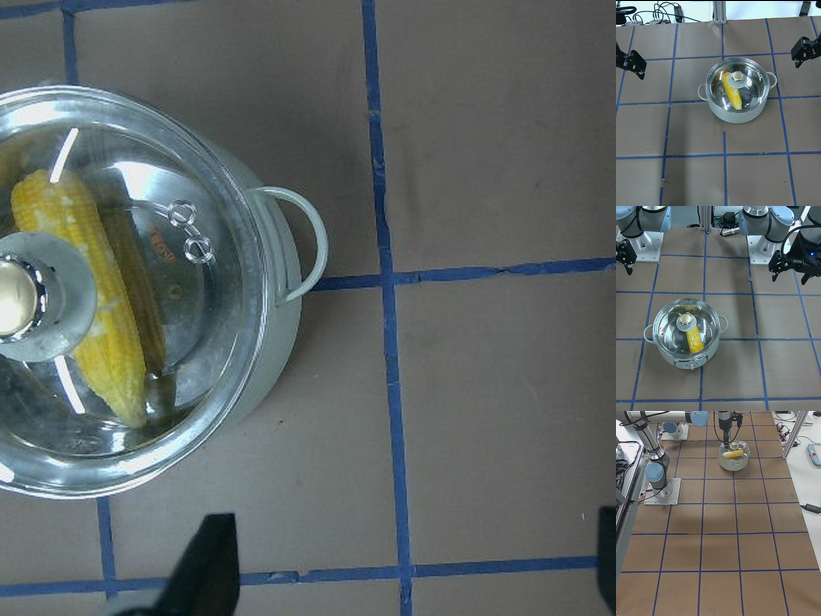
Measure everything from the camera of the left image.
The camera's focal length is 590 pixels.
<question>If I'm looking through this camera, how far away is the lid at 199,321?</question>
<answer>The z-distance from the camera to the lid at 199,321 is 0.438 metres.</answer>
<question>What move in the plane at right angles to the fingers makes the tool tip face the lid at 199,321 head-on?</question>
<answer>To aim the arm at the lid at 199,321, jog it 0.139 metres left and 0.022 metres up.</answer>
